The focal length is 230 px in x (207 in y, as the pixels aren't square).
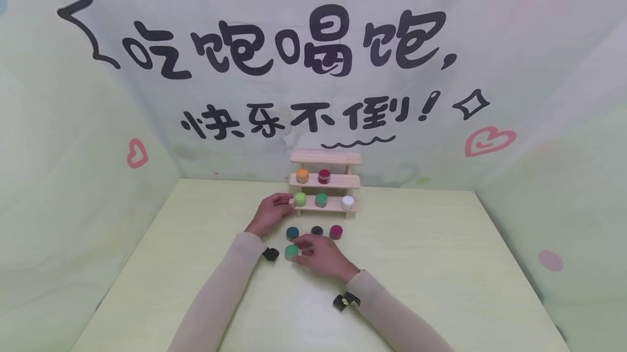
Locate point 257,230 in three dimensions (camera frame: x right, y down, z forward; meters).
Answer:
(-0.135, 0.147, 0.541)

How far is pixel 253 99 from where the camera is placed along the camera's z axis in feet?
1.735

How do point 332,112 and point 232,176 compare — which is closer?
point 332,112

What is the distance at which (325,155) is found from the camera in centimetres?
63.0

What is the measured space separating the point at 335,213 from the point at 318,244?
17.7cm

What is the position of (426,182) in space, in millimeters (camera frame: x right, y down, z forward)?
(352, 27, 716)

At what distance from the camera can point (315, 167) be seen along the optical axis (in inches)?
28.31

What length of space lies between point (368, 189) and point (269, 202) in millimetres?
327

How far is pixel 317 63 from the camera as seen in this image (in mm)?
453

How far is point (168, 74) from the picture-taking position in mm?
471

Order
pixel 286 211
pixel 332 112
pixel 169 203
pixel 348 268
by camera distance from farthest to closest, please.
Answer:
pixel 169 203 > pixel 286 211 > pixel 332 112 > pixel 348 268

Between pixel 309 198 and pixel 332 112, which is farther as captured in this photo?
pixel 309 198

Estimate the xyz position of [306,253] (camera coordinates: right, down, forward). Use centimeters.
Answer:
(-2.0, 22.0, 57.4)

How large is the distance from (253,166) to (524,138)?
74.3 centimetres

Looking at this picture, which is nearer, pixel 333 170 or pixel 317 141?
pixel 317 141

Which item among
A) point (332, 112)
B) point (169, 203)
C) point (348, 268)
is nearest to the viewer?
point (348, 268)

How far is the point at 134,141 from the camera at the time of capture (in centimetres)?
54.9

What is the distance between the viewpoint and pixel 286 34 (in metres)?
0.413

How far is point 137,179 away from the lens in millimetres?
560

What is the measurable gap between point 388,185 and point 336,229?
25.4 cm

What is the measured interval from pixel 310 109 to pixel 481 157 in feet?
1.635

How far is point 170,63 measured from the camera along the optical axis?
452 mm

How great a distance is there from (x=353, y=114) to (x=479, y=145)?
1.136ft
